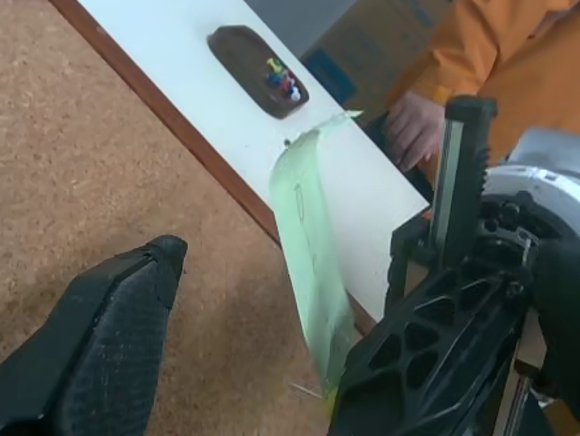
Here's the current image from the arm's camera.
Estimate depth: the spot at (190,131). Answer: about 275 millimetres
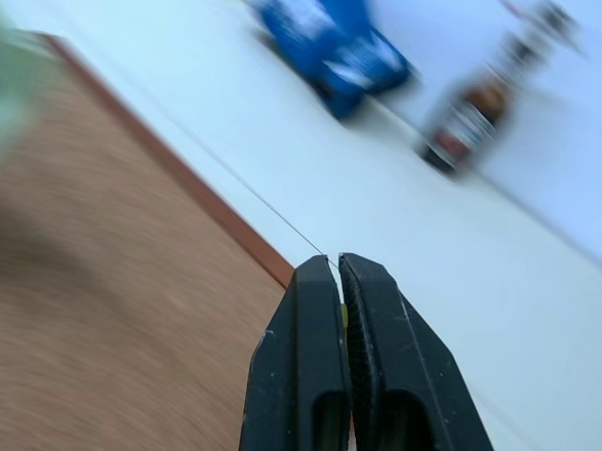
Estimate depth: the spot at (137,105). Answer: about 350 millimetres
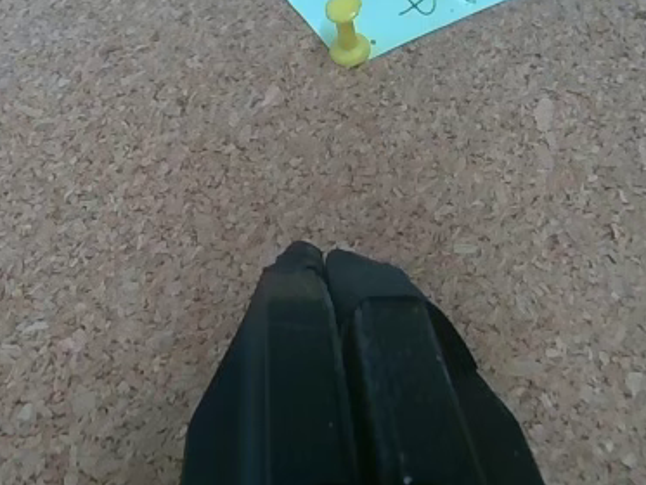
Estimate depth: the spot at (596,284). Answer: about 108 millimetres
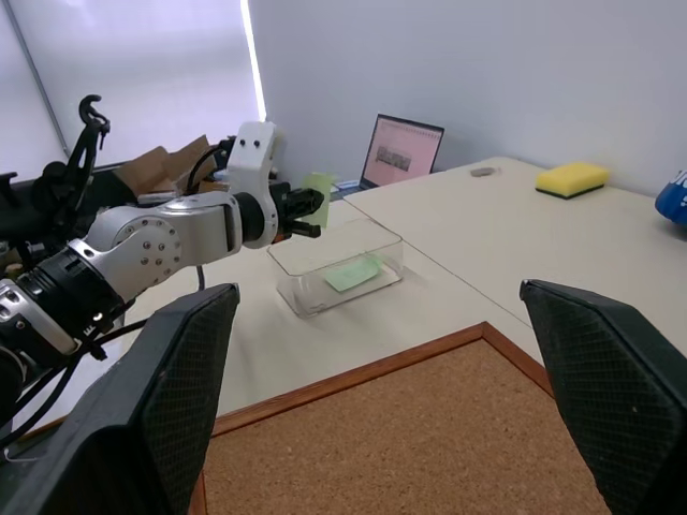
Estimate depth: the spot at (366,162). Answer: about 1228 millimetres
